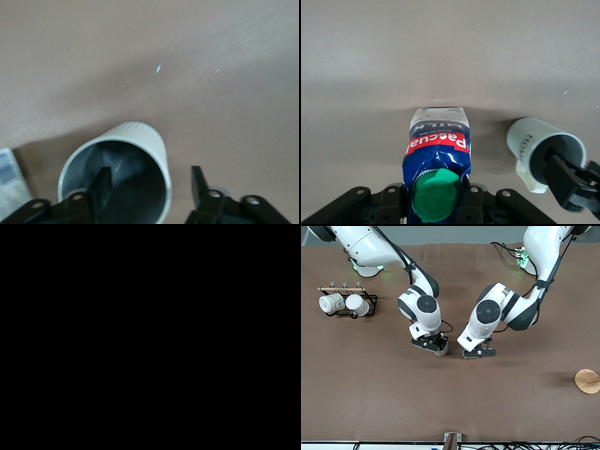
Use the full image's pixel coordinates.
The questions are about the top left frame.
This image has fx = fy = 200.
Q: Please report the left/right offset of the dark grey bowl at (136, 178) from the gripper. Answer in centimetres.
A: 2 centimetres left.
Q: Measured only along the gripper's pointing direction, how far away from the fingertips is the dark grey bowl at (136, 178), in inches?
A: 2 inches.
